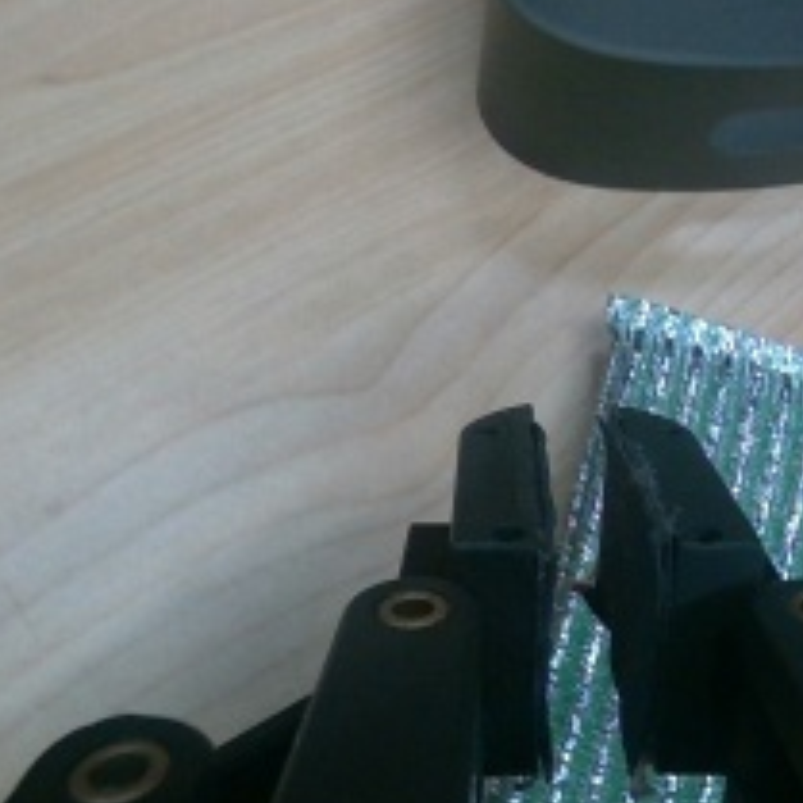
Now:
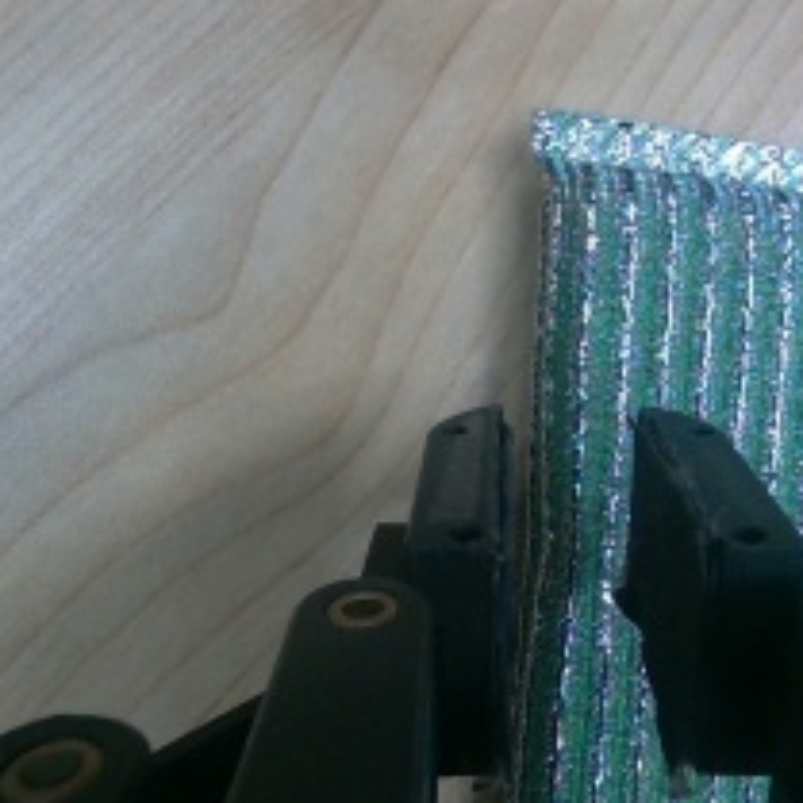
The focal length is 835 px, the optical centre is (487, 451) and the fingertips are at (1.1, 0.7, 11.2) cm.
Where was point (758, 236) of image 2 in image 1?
[761, 397]
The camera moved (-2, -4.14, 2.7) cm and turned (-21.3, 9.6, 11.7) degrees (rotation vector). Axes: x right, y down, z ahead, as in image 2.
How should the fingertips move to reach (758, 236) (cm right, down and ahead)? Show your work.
Match in image 1: (761, 397)
Lens distortion: small
Without the rotation = (761, 397) rotated by (21.3, -9.6, -11.7) degrees = (583, 26)
Parallax in y = 26 - 236 = -210 px
Pixels from centre = 26 - 451 = -425 px
Depth = (focal length · move down - pixels from centre · move ahead) / parallax = (835 · (-4.14) - (-425) · 2.7) / (-210) = (-3456.9 - (-1147.5)) / (-210) = -2309.4 / (-210) = 11.0 cm
Right of the camera = (x - centre x) · depth / focal length = (758 - 487) · 11.0 / 835 = 3.6 cm
Down from the camera = (y - centre y) · depth / focal length = (236 - 451) · 11.0 / 835 = -2.8 cm
From the fingertips = (right, down, depth) - fingertips = (3.6, -2.8, 11.0) - (1.1, 0.7, 11.2) = (2.5, -3.5, -0.2) cm
Is that point where the fingertips would close? no
